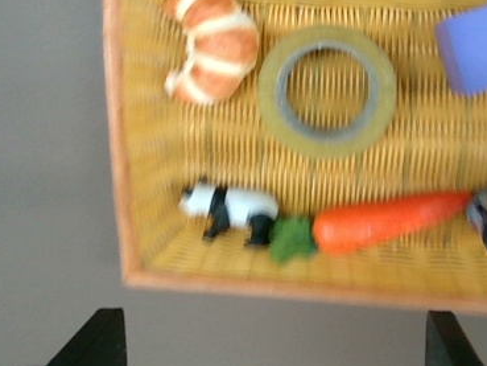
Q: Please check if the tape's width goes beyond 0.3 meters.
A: no
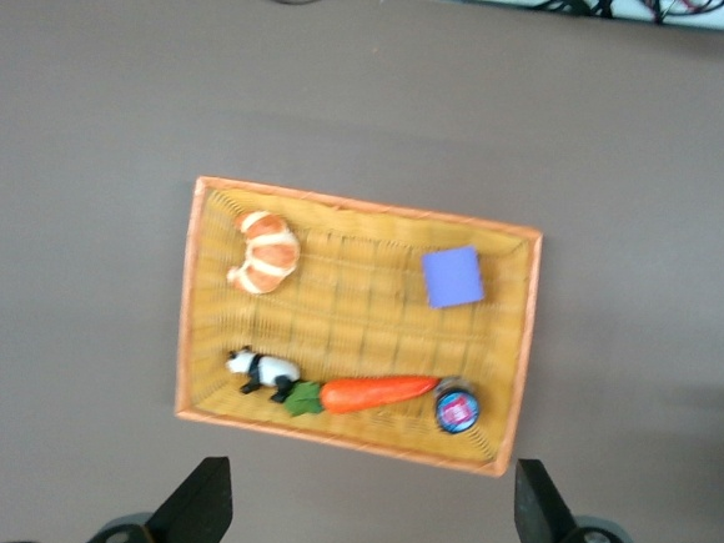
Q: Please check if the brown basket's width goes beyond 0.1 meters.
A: yes
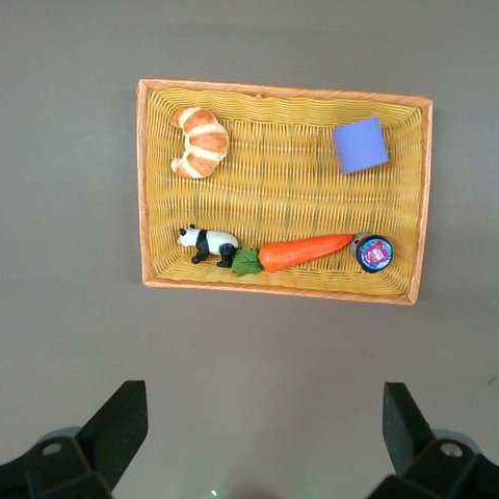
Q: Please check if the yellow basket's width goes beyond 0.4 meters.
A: no
